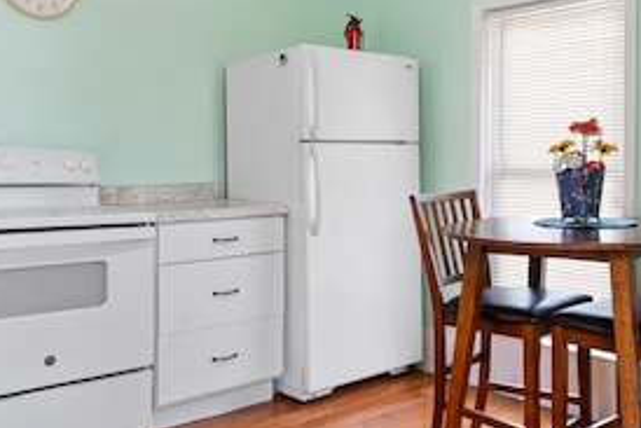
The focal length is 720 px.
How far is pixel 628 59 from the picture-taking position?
283cm

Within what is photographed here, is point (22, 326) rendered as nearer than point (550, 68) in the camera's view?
Yes

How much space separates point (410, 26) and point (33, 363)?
96.0 inches

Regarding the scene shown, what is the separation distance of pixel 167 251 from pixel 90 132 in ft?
2.62

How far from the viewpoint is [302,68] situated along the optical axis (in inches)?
128

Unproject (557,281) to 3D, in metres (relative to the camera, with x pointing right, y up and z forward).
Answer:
(1.11, -0.31, 3.22)

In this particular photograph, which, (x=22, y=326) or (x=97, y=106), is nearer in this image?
(x=22, y=326)

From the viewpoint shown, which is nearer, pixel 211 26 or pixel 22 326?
pixel 22 326

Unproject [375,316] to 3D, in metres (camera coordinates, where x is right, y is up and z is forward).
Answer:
(0.29, -0.50, 3.54)

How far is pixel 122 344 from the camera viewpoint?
112 inches

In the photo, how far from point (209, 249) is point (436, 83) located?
1.47 m

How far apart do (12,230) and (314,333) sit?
1361mm

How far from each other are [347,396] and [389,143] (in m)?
1.24

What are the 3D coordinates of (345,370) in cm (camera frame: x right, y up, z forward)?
(13, -74, 344)

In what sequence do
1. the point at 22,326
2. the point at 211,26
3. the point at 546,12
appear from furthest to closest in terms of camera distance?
the point at 211,26
the point at 546,12
the point at 22,326

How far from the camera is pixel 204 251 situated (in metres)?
3.15

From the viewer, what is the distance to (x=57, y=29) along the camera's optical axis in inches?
131

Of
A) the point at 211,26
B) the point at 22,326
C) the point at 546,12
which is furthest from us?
the point at 211,26

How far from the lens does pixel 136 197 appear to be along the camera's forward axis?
3.58 meters

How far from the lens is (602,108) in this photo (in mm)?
3005

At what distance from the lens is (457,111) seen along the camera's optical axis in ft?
11.8

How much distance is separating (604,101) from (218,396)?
7.03ft

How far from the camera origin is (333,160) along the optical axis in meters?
3.34
